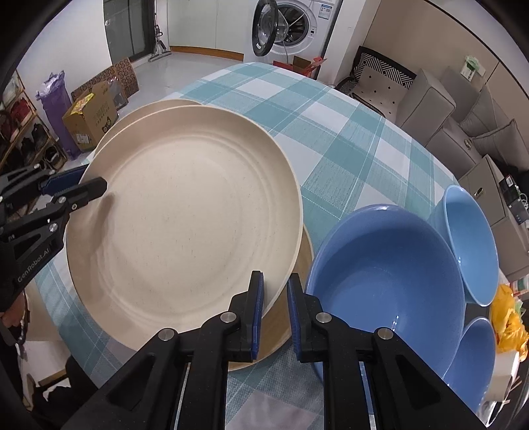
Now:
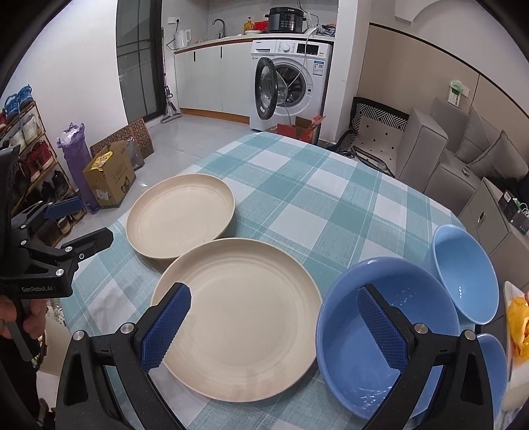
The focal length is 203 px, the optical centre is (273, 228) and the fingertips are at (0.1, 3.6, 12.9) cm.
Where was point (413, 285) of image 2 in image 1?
[420, 245]
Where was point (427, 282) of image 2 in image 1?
[435, 243]
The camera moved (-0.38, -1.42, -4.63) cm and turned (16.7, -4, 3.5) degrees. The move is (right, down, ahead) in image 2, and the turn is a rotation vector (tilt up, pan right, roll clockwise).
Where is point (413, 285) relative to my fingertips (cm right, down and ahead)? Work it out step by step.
In image 1: (420, 245)
Lens distortion: significant, but it mostly cancels in the depth
With the camera's turn undone = (420, 245) rotated by (-16.7, 4, -3.5) degrees = (457, 300)
Disparity in x = 457 - 413 = 44 px
Pixels from centre = 457 - 273 = 184 px
Depth = (focal length * move right - pixels from centre * move ahead) / disparity = (203 * (-0.38) - 184 * (-4.63)) / 44 = (-77.14 - (-851.92)) / 44 = 774.78 / 44 = 17.6 cm
Right of the camera ~ 15.2 cm
Down from the camera ~ 6.3 cm
Offset = (right, down, depth) - fingertips = (15.2, 6.3, 17.6) - (0.1, 3.6, 12.9) = (15.1, 2.7, 4.7) cm
If I closed now, would that point be between the fingertips? no
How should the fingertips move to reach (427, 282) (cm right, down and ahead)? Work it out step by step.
In image 1: (435, 243)
Lens distortion: significant, but it mostly cancels in the depth
With the camera's turn undone = (435, 243) rotated by (-16.7, 4, -3.5) degrees = (474, 297)
Disparity in x = 474 - 427 = 47 px
Pixels from centre = 474 - 273 = 201 px
Depth = (focal length * move right - pixels from centre * move ahead) / disparity = (203 * (-0.38) - 201 * (-4.63)) / 47 = (-77.14 - (-930.63)) / 47 = 853.49 / 47 = 18.2 cm
Right of the camera ~ 18.0 cm
Down from the camera ~ 6.3 cm
Offset = (right, down, depth) - fingertips = (18.0, 6.3, 18.2) - (0.1, 3.6, 12.9) = (17.9, 2.7, 5.3) cm
If I closed now, would that point be between the fingertips? no
